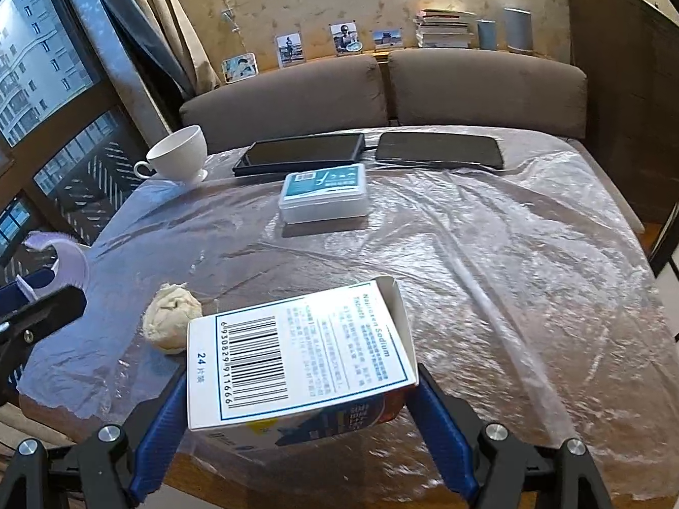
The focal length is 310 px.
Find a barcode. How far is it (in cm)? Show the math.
Pixel: (252, 353)
Endpoints: (223, 366), (282, 357)
Size in pixels = √((282 − 223)² + (366 − 357)²) = 60 px
Physical size ≈ 2.1 cm
Depth = focal length × physical size ÷ size in pixels = 310 × 2.1 ÷ 60 = 10.8 cm
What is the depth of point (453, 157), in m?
0.284
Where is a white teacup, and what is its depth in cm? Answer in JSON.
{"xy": [179, 156], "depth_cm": 35.5}
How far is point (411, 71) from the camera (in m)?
0.952
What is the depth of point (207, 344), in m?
0.109
